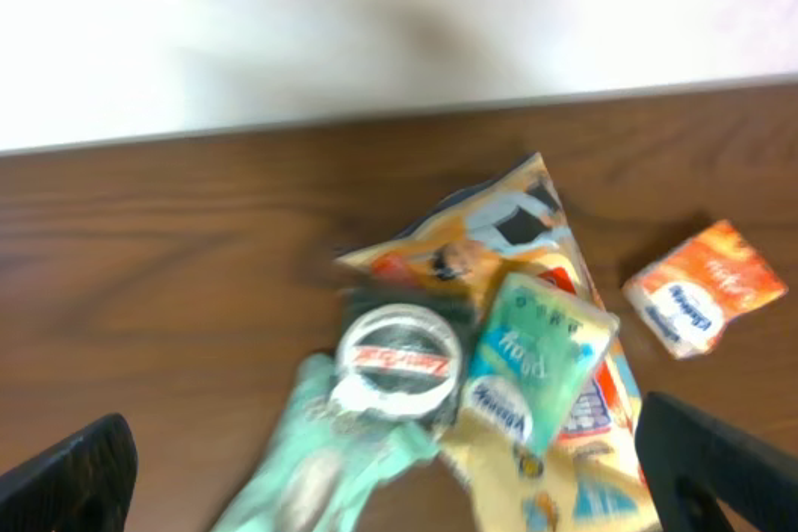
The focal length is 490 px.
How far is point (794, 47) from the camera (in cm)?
30.8
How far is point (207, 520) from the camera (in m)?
0.252
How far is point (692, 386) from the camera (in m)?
0.293
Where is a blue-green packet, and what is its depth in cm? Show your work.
Location: (547, 337)
Edge pixels: (496, 426), (567, 293)
Apparent span = sqrt((567 - 496)^2 + (426 - 293)^2) = 151 px
Real span ≈ 7.2 cm
Distance from the camera = focal length * real span / apparent span = 490 * 7.2 / 151 = 23.4 cm
